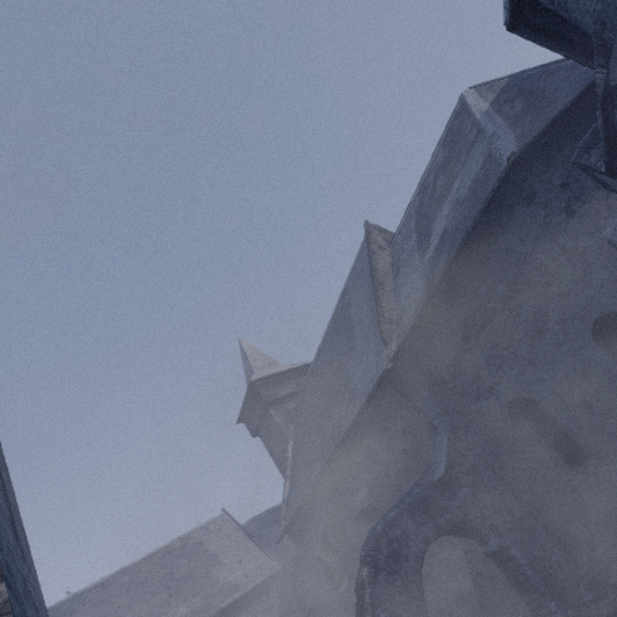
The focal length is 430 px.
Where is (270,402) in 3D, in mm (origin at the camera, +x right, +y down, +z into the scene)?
(-2098, 5553, 25441)

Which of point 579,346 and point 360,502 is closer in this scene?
point 579,346

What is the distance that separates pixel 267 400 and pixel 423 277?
1569cm

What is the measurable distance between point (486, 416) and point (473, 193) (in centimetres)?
560

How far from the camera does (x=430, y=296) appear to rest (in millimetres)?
10716

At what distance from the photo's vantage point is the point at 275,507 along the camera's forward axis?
33751 mm

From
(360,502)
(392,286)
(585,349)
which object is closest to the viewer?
(585,349)

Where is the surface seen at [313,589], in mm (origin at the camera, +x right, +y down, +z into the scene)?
(333, 12883, 19325)

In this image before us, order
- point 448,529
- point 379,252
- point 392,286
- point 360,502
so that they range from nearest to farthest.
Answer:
point 448,529 → point 360,502 → point 392,286 → point 379,252

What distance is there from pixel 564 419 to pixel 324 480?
411 inches

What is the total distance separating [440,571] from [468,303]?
327 inches

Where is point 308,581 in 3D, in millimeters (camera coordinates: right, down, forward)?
(87, 12609, 19510)

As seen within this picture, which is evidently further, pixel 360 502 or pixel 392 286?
pixel 392 286

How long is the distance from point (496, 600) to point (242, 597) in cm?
1940

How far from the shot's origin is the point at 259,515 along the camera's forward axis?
33.1 metres

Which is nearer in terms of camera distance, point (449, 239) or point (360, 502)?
point (449, 239)

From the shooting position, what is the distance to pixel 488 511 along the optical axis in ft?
31.4

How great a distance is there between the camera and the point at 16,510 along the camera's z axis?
4783mm

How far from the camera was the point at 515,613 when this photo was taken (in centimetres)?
1071

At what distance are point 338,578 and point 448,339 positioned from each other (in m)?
10.6

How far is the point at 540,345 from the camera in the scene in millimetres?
9245

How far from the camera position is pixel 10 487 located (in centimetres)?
484

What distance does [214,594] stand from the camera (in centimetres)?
2566
